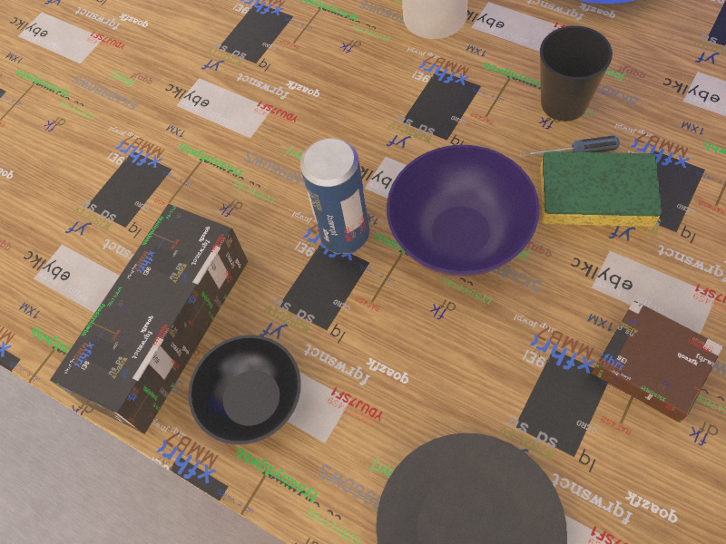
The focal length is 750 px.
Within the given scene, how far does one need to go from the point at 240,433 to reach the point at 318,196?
0.23 m

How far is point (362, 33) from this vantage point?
3.017 ft

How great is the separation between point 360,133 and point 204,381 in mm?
330

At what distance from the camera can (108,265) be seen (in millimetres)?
800

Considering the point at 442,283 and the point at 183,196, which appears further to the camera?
the point at 183,196

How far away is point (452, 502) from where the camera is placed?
25.78 inches

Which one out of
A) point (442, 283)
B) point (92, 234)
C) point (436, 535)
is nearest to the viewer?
point (436, 535)

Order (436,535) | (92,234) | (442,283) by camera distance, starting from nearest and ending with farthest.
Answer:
(436,535) < (442,283) < (92,234)

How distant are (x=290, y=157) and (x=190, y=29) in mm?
247

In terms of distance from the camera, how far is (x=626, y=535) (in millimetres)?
634

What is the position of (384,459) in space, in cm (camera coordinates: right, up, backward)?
(1.9, -17.0, -68.1)

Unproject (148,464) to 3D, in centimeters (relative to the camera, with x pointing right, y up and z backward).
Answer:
(-42.5, -38.2, -149.0)

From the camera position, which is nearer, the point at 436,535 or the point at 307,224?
the point at 436,535

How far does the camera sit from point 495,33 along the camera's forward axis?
90.1 centimetres

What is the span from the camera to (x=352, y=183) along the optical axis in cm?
67.7

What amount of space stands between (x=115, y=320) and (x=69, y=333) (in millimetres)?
107

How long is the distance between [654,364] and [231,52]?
1.983ft

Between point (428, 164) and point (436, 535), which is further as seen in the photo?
point (428, 164)

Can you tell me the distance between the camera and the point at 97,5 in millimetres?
982

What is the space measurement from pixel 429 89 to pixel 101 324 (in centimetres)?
44.8

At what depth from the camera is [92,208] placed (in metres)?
0.84

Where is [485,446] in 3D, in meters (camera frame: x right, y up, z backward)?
(0.108, -0.154, -0.665)

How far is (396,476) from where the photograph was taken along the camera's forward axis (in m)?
0.66
